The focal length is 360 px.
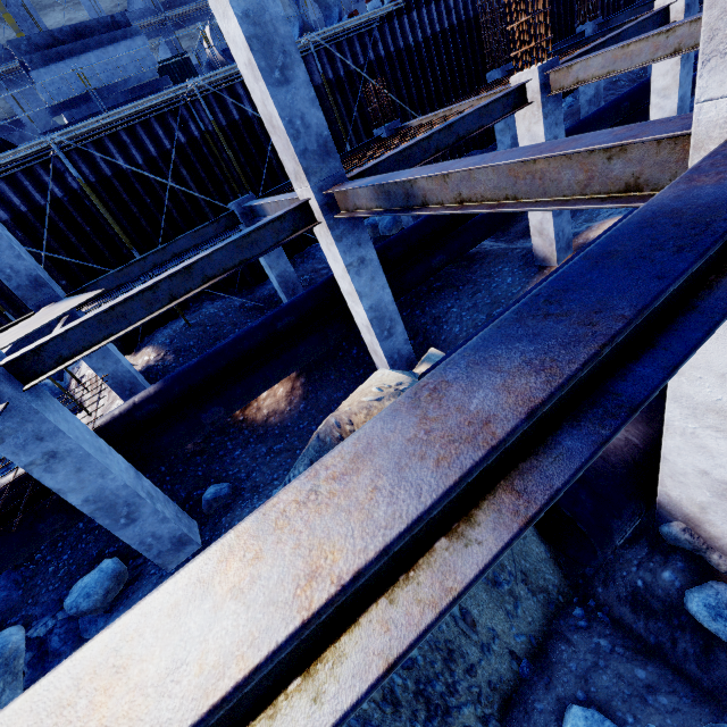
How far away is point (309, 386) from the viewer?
31.3 ft

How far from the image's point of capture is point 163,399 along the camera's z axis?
7277 mm

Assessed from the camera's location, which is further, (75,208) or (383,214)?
(75,208)

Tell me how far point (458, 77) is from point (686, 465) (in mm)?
19242

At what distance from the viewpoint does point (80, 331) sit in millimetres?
4547

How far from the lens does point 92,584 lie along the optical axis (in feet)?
21.2

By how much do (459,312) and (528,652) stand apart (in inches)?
269

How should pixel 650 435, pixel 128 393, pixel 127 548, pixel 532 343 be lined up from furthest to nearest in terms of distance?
pixel 128 393
pixel 127 548
pixel 650 435
pixel 532 343

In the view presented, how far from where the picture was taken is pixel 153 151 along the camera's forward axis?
11555 mm

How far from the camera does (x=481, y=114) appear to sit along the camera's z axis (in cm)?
656

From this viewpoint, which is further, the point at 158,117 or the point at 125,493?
the point at 158,117

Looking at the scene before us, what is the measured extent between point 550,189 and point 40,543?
949cm

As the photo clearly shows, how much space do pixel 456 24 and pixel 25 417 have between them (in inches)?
795

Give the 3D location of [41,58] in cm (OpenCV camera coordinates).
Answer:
(-1085, -1027, 1224)

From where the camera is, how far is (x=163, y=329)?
12852mm

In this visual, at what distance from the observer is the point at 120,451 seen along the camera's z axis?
7156 mm

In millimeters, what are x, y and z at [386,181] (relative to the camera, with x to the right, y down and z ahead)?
(255, -1994, 3975)

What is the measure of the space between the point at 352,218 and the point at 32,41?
15.3m

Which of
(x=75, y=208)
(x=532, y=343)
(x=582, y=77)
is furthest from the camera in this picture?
(x=75, y=208)

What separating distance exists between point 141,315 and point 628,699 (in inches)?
251

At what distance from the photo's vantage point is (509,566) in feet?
11.2

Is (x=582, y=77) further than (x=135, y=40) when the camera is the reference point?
No

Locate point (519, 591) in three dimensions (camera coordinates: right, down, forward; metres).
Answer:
(1.48, 2.16, 3.45)
